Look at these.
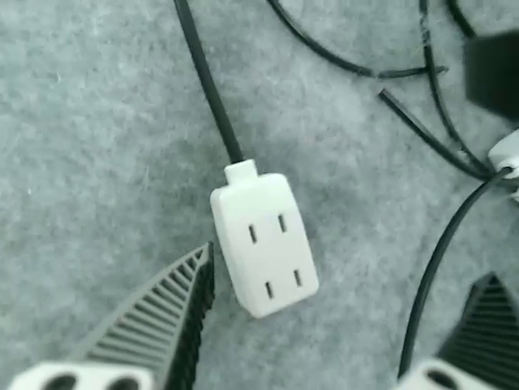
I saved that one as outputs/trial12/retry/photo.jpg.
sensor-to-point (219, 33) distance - 15.3 cm
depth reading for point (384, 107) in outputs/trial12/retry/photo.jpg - 18.2 cm
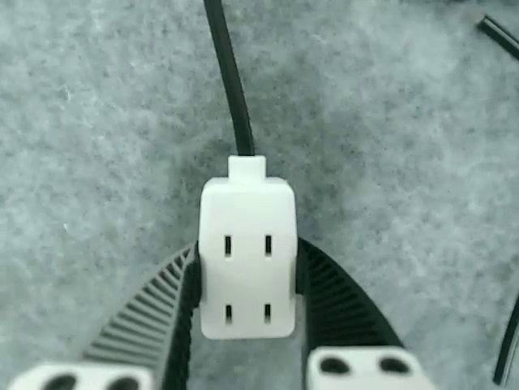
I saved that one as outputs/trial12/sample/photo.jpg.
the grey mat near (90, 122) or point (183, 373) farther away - the grey mat near (90, 122)
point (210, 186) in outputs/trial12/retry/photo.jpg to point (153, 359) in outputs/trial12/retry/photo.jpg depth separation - 7.3 cm
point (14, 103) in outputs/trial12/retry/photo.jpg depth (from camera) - 12.8 cm
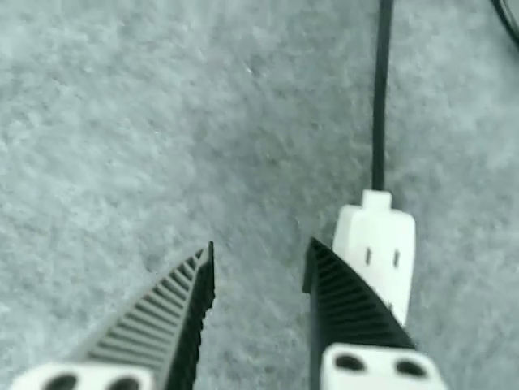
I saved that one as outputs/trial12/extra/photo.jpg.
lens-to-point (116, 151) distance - 15.5 cm
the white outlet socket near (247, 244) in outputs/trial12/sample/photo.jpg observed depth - 11.6 cm
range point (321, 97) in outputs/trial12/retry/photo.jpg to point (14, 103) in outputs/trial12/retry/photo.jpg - 12.3 cm
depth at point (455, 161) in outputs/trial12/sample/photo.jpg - 14.6 cm
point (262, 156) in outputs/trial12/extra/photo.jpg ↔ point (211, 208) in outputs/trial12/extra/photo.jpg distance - 3.2 cm
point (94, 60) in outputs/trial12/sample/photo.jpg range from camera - 12.4 cm
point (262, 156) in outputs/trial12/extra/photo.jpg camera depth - 15.7 cm
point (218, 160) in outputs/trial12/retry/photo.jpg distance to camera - 15.3 cm
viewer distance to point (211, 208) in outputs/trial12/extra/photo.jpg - 16.1 cm
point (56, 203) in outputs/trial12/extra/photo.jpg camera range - 16.0 cm
